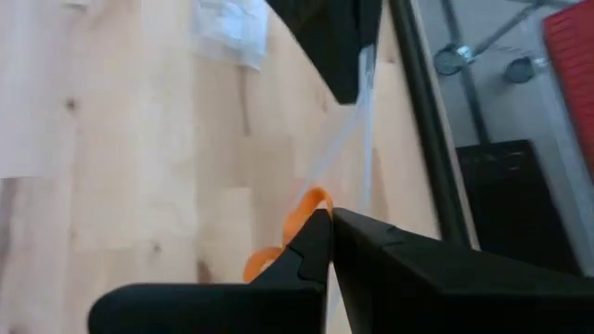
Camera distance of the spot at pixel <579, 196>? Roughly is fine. It's about 34 inches away.
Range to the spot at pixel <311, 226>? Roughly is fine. I'd say 4 inches.
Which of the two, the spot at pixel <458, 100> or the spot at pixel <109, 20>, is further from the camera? Looks like the spot at pixel <458, 100>.
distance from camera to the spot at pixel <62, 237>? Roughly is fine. The camera is 8 inches from the spot at pixel <62, 237>.
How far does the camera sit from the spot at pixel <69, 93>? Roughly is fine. It's about 9 inches away.
